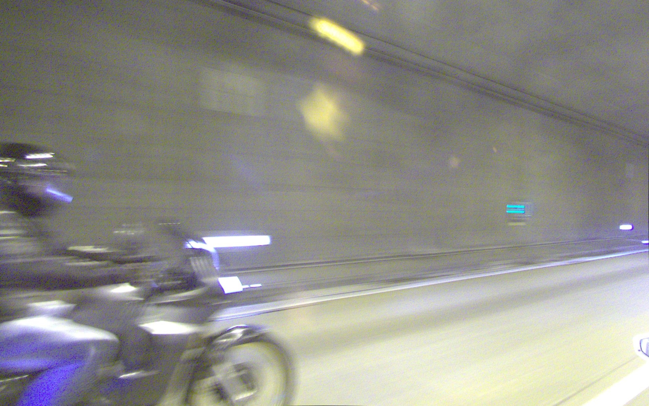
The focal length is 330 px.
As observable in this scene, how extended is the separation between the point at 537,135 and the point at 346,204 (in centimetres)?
873

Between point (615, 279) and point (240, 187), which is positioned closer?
point (240, 187)

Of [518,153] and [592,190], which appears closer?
[518,153]

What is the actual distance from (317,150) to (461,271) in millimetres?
4114

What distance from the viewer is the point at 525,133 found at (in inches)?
454

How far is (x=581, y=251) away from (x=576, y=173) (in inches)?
165

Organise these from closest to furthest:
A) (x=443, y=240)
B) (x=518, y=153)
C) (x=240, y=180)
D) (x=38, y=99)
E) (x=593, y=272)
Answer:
1. (x=38, y=99)
2. (x=240, y=180)
3. (x=593, y=272)
4. (x=443, y=240)
5. (x=518, y=153)

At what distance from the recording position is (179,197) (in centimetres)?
585

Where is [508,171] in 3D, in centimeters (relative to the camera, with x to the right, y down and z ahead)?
(605, -109, 1108)

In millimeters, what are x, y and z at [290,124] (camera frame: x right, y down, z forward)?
(-748, -1601, 6831)

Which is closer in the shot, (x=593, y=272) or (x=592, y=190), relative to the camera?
(x=593, y=272)

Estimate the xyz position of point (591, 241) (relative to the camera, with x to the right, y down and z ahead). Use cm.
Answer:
(1084, 140, 1366)

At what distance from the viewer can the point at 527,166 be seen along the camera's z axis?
38.8 feet

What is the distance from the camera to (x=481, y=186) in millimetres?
10381

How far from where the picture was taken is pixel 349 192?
7710 millimetres

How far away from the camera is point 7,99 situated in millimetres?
4582

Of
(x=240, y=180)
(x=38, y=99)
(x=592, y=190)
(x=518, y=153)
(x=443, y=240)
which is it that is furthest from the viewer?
(x=592, y=190)

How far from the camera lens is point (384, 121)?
8139 mm

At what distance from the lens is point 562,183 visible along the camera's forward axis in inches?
521

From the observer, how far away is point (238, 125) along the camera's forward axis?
20.4 feet

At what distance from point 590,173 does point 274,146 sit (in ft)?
49.1

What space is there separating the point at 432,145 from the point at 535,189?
5.67m

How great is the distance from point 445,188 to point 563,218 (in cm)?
749
